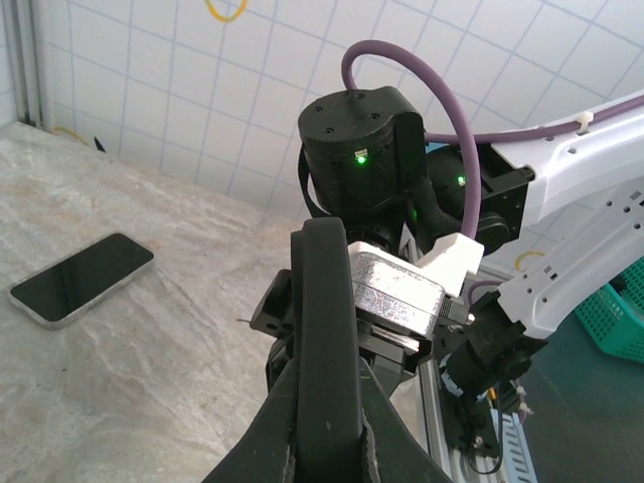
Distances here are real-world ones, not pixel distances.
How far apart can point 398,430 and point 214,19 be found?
67.0cm

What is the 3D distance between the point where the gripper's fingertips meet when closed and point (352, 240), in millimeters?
161

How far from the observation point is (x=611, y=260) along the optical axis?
1.270 feet

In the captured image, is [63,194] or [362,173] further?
[63,194]

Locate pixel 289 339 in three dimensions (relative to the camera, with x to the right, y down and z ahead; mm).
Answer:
(-17, 53, 218)

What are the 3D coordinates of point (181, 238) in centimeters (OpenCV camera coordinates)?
(-20.3, -0.7, 57.3)

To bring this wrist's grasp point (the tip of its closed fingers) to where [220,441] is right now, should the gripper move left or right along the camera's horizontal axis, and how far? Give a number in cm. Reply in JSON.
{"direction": "left", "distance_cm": 9.9}

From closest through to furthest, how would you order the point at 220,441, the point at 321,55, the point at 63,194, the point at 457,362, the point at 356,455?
the point at 356,455, the point at 220,441, the point at 457,362, the point at 63,194, the point at 321,55

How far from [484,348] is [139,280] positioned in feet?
1.404

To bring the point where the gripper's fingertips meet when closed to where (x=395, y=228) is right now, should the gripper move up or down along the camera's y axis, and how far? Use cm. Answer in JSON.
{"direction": "up", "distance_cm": 4.3}

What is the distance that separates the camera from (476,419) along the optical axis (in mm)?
495

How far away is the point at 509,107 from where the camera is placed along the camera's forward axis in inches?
24.99

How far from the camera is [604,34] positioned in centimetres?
56.5

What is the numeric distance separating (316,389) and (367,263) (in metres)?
0.099

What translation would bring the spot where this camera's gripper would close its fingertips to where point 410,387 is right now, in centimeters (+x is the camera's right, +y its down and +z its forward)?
(11.5, 15.5, 41.7)

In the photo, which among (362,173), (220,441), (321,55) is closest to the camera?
(362,173)

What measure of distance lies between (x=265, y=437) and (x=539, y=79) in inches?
27.87

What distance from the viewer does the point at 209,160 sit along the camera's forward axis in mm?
733

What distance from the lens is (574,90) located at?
61.2 cm

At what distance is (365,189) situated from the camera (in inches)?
9.28

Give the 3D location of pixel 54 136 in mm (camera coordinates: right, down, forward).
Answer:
(-443, -178, 650)

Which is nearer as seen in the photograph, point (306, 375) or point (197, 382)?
point (306, 375)

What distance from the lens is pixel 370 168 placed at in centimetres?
22.6

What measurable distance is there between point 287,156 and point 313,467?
68.5cm

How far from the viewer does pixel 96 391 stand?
0.377 m

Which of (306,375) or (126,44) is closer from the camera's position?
(306,375)

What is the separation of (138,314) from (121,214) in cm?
18.3
